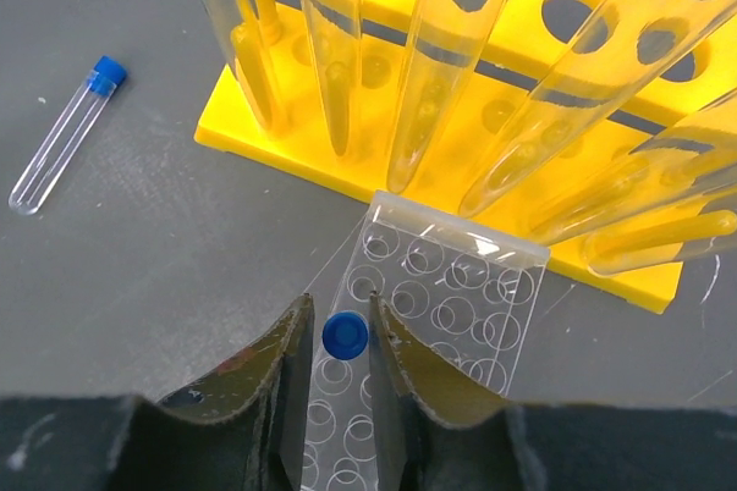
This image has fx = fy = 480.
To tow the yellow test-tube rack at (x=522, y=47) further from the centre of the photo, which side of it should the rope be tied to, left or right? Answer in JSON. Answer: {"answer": "right"}
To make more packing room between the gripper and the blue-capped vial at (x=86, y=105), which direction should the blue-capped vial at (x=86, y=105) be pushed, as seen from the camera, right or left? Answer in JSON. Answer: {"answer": "left"}
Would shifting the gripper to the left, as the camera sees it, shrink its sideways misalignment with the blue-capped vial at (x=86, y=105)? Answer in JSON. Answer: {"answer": "yes"}
